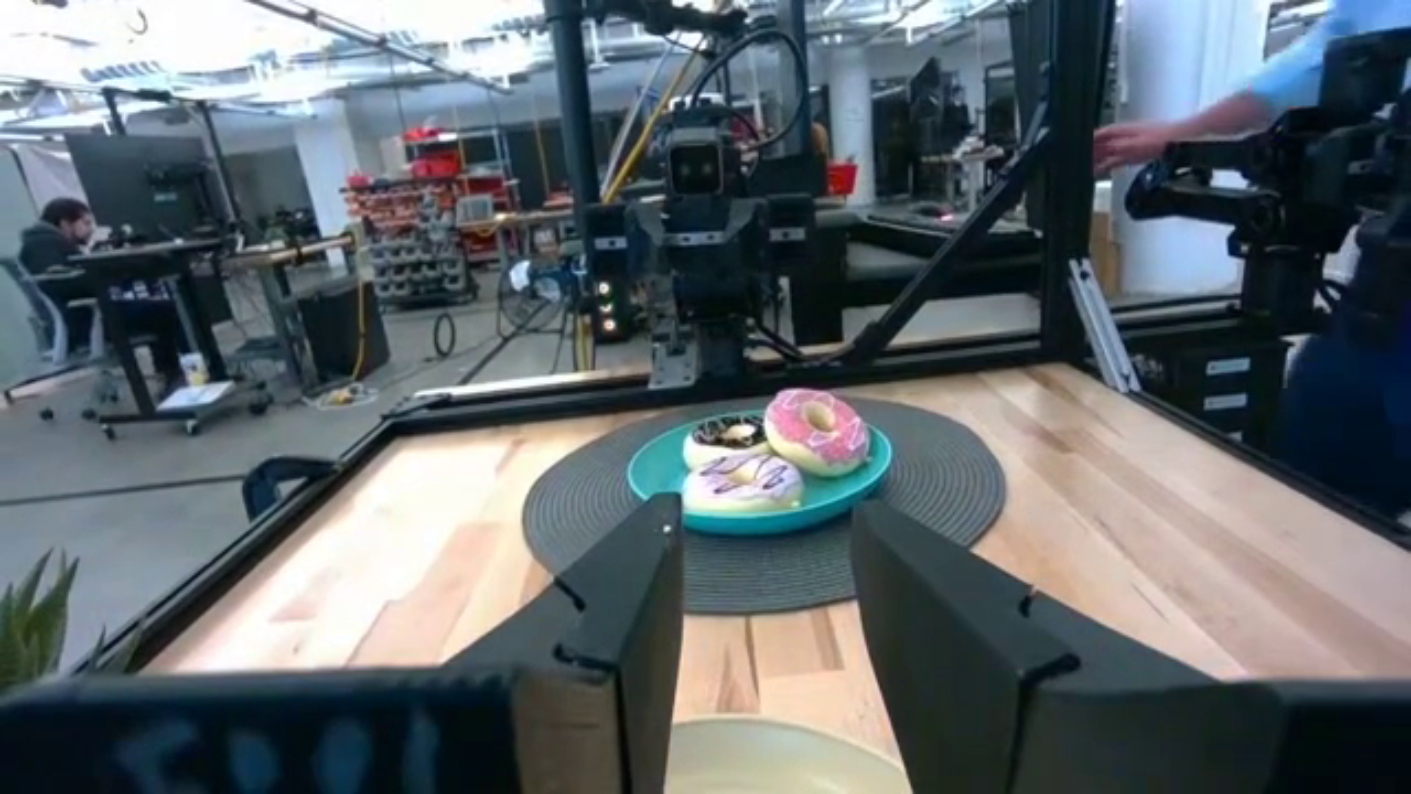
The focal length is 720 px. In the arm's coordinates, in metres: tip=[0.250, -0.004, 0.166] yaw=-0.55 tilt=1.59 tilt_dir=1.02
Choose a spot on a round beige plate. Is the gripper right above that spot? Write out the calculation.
Round beige plate: pixel (737, 753)
Going straight down, the gripper lands: below the picture
Gap right in the picture ~ -0.019 m
Gap up in the picture ~ 0.109 m
Picture right, in the arm's axes = (cos(yaw), sin(yaw)) = (cos(-0.55), sin(-0.55)) = (0.853, -0.523)
Picture up, in the arm's axes = (-sin(yaw), cos(yaw)) = (0.523, 0.853)
Move = gap right * picture right + gap up * picture up = -0.019 * (0.853, -0.523) + 0.109 * (0.523, 0.853) = (0.041, 0.103) m
Target = tip + move = (0.250, -0.004) + (0.041, 0.103) = (0.291, 0.099) m
Distance to move = sqrt(0.041**2 + 0.103**2) = 0.111 m
Lined up (within 0.02 m)? 0.111 >= 0.02, so no
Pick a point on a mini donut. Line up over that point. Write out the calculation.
Mini donut: pixel (821, 440)
Going straight down, the gripper lands: below the picture
Gap right in the picture ~ 0.043 m
Gap up in the picture ~ 0.324 m
Picture right, in the arm's axes = (cos(yaw), sin(yaw)) = (cos(-0.55), sin(-0.55)) = (0.853, -0.523)
Picture up, in the arm's axes = (-sin(yaw), cos(yaw)) = (0.523, 0.853)
Move = gap right * picture right + gap up * picture up = 0.043 * (0.853, -0.523) + 0.324 * (0.523, 0.853) = (0.206, 0.254) m
Target = tip + move = (0.250, -0.004) + (0.206, 0.254) = (0.456, 0.250) m
Distance to move = sqrt(0.206**2 + 0.254**2) = 0.327 m
Already lined up (within 0.02 m)? 0.327 >= 0.02, so no
